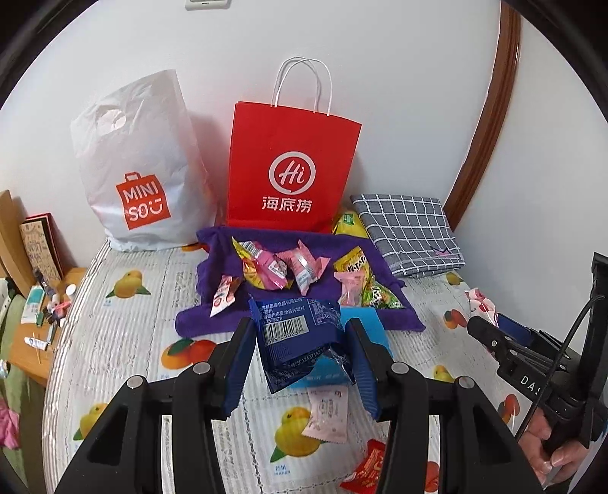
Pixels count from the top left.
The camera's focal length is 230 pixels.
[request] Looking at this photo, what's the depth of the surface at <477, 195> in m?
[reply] Maybe 0.567 m.
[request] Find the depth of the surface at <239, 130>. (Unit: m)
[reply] I'd estimate 0.321 m.
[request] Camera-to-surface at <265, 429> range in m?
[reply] 0.209 m or so.
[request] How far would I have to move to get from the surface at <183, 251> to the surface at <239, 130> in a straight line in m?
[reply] About 0.243 m apart.
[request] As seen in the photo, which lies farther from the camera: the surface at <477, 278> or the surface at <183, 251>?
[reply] The surface at <477, 278> is more distant.
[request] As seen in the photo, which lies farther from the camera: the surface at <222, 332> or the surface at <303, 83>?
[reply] The surface at <303, 83> is farther.
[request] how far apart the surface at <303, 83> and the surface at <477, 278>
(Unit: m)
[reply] Roughly 0.732 m.
